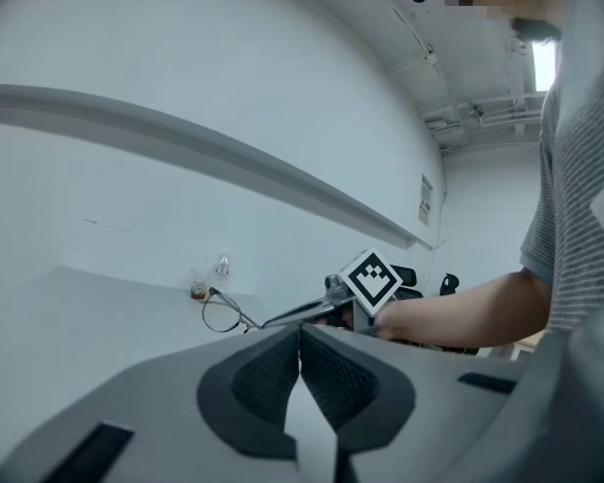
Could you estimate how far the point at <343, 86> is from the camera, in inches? 38.4 inches
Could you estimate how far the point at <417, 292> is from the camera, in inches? 53.3 inches
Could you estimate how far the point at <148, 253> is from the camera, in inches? 25.7 inches
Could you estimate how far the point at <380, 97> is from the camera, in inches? 47.7 inches
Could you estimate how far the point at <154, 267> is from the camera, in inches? 26.5 inches
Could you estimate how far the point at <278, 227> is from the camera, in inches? 39.4 inches
